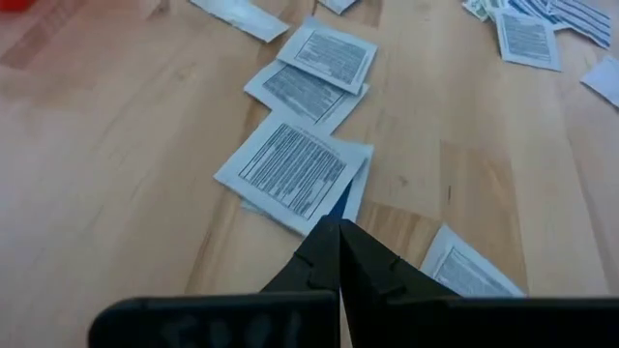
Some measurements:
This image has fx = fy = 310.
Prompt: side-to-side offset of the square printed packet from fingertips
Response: left: 0.7 in

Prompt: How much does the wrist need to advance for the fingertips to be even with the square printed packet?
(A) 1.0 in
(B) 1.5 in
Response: B

